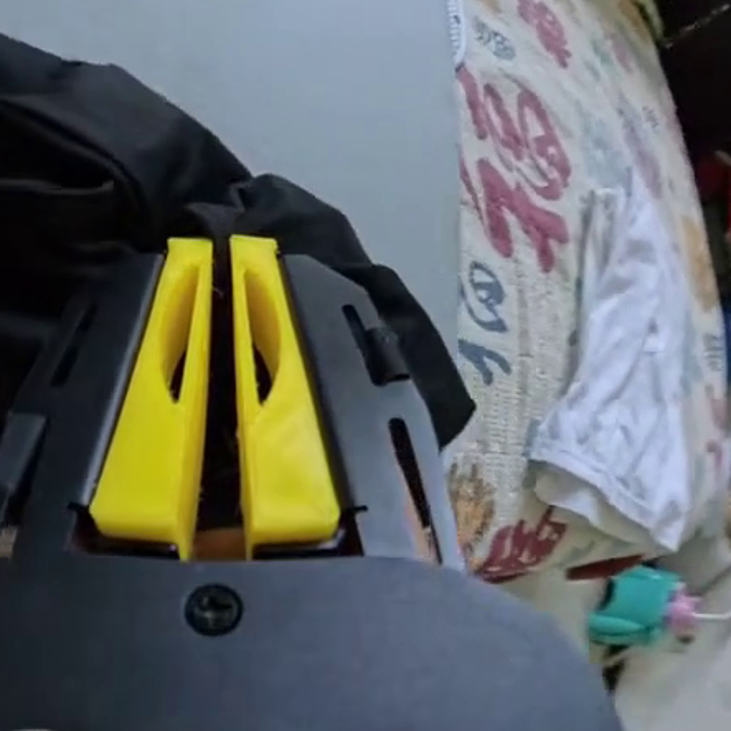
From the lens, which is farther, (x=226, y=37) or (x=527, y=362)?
(x=527, y=362)

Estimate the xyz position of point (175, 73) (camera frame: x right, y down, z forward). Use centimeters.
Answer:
(-12.2, -19.7, 25.5)

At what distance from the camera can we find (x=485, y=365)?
0.446 metres

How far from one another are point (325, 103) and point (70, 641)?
1.233ft

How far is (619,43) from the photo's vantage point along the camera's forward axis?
893 millimetres

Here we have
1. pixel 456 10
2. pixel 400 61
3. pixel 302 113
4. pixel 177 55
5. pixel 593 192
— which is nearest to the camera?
pixel 177 55

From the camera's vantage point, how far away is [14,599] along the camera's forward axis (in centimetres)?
4.3

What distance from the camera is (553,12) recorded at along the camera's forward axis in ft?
2.234

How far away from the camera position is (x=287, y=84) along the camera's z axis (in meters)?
0.311

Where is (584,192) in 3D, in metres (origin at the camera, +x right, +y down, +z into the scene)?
(0.323, -0.221, 0.613)

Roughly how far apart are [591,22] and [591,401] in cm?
83.4

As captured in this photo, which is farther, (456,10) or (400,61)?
(456,10)

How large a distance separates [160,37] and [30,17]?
3.77 inches

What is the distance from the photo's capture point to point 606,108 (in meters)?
0.733

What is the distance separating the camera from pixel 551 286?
0.538 metres

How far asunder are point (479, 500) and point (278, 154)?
353mm

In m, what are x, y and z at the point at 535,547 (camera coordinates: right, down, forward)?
(0.205, 0.214, 0.535)

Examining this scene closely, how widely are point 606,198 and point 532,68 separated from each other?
214 mm

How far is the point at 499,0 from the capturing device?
565 millimetres

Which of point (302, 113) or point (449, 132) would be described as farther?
point (449, 132)

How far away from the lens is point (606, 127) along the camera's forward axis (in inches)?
28.09

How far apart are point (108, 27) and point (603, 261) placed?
591mm

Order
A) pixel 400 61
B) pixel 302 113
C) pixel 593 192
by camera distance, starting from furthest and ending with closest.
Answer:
pixel 593 192, pixel 400 61, pixel 302 113
